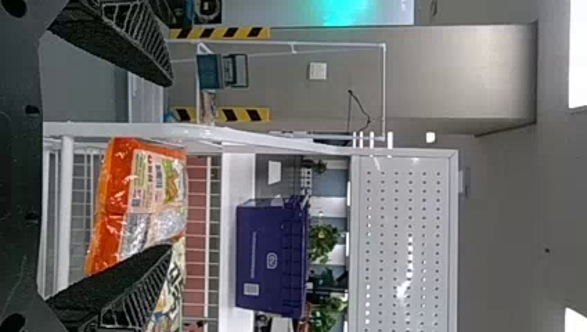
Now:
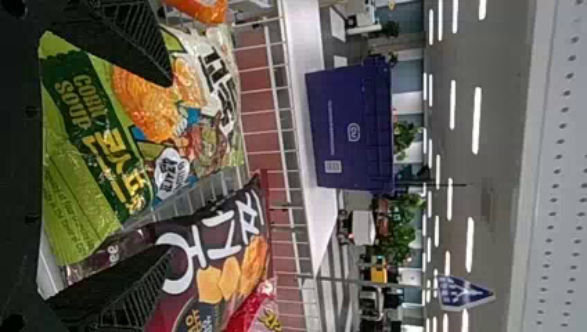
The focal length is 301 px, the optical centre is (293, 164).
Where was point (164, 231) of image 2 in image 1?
out of view
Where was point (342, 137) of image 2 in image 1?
[262, 264]
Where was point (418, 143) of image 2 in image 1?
[341, 246]
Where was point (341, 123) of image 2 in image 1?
[262, 252]
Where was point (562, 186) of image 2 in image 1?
out of view
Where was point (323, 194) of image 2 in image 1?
[240, 313]
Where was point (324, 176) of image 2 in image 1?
[243, 297]
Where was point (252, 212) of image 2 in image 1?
out of view
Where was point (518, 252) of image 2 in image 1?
out of view
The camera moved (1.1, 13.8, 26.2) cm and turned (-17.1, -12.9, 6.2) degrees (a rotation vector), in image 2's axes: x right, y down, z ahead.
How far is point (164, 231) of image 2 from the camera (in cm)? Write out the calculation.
Match in image 1: out of view, so can't triangulate
Depth ≈ 23.7 cm
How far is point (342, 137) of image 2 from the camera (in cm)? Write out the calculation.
Match in image 1: (262, 264)
Lens distortion: small
Corrected for the turn = (262, 264) rotated by (17.1, 12.9, -6.2) degrees = (336, 170)
Disparity in y = 170 − 137 = 33 px
Pixels from centre = 170 − 164 = 6 px
Depth = (focal length × move down − pixels from centre × move ahead) / disparity = (301 × 13.8 − 6 × 26.2) / 33 = (4153.8 − 157.2) / 33 = 3996.6 / 33 = 121.1 cm
